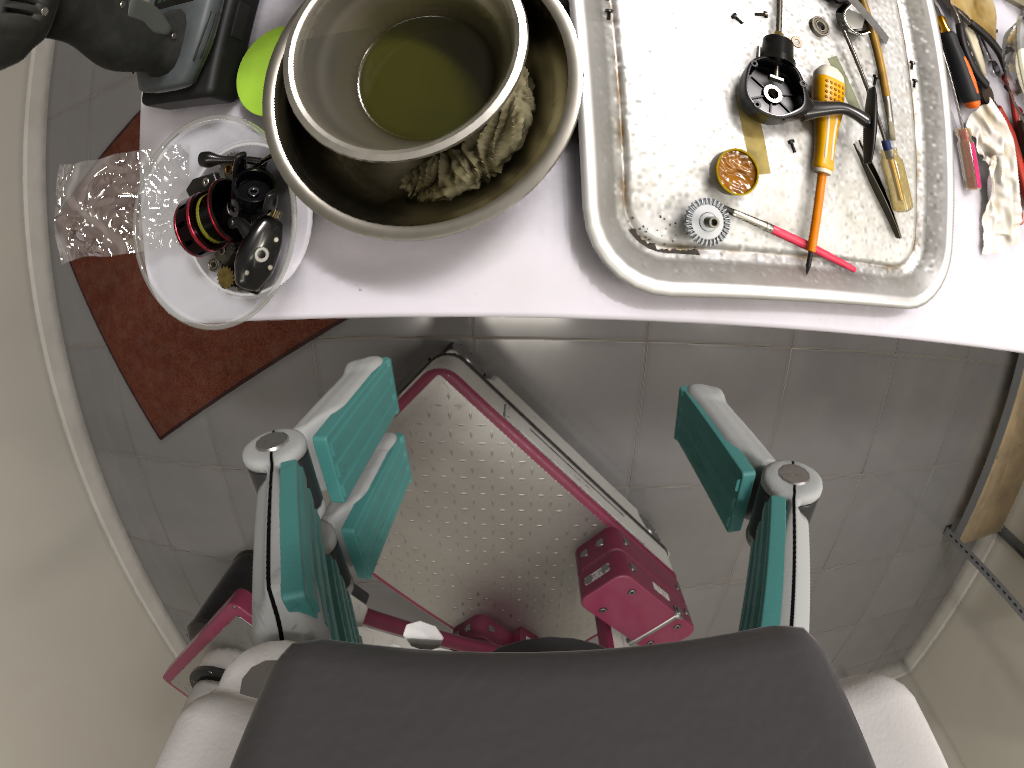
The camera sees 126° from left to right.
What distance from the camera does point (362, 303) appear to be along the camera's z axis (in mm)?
294

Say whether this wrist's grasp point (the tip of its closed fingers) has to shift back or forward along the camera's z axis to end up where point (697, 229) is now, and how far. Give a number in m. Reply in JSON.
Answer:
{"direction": "forward", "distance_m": 0.121}

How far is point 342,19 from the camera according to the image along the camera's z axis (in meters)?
0.19

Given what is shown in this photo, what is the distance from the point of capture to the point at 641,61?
231 mm

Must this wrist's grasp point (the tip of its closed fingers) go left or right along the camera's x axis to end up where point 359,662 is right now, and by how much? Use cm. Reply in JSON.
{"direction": "left", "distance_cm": 1.6}

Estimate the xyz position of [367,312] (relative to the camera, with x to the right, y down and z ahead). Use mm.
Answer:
(-96, -47, 297)

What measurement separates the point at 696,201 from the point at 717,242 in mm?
28

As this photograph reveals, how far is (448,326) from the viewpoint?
1058mm

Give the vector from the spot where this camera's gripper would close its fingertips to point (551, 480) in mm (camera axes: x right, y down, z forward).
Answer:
(71, 178, 787)

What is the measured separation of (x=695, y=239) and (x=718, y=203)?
27mm

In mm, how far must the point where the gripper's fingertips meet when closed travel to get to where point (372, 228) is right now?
150

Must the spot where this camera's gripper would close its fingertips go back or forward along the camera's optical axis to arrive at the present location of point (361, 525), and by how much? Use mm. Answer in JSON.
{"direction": "back", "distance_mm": 24}

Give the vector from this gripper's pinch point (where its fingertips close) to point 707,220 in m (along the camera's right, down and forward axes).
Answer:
(0.106, -0.110, 0.112)

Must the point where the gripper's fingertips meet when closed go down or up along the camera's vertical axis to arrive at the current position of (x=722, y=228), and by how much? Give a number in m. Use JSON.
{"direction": "up", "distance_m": 0.109}

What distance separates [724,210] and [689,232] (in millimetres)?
27

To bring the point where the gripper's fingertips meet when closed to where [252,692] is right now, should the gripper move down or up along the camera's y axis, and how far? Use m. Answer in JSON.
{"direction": "down", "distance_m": 0.018}

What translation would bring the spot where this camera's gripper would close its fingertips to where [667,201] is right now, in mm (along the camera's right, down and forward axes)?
(88, -128, 131)

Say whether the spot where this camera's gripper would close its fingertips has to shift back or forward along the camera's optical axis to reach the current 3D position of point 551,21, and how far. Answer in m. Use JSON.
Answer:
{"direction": "forward", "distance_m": 0.051}

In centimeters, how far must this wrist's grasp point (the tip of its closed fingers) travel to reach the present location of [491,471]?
80.0

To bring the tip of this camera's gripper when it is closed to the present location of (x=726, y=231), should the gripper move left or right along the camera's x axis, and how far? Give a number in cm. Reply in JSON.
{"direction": "right", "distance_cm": 12.1}
